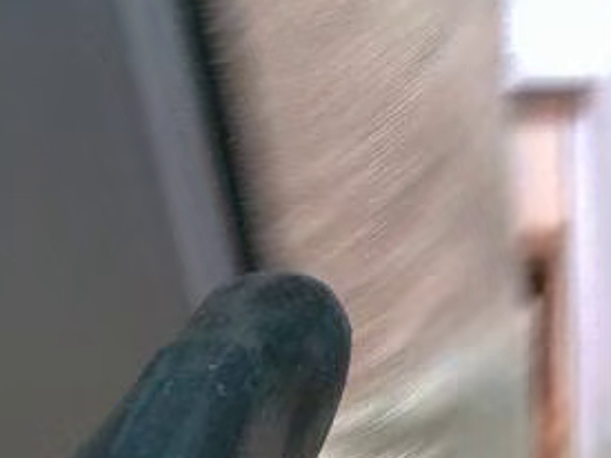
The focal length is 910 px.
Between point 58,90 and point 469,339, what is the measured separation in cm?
15.5

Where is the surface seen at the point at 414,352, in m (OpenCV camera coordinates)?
(0.031, 0.035, 0.258)

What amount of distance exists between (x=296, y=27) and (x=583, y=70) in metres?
0.53

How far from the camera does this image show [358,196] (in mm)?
228

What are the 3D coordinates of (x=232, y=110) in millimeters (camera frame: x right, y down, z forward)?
(-16, -26, 207)

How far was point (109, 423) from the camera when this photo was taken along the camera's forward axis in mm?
71

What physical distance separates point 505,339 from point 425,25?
0.14 meters

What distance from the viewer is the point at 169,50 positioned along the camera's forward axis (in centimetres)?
20.1

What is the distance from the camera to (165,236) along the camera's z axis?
0.22 m

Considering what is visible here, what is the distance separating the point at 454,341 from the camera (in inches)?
11.26

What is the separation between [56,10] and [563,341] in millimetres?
650

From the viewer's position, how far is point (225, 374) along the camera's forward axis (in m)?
0.07

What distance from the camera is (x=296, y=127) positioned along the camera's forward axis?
8.26 inches

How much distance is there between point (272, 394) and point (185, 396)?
10mm

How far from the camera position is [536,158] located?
72.6 centimetres

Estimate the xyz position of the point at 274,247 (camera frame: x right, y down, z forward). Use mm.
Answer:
(-7, 5, 219)

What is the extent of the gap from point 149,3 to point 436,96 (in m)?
0.10

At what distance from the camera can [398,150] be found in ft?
0.79
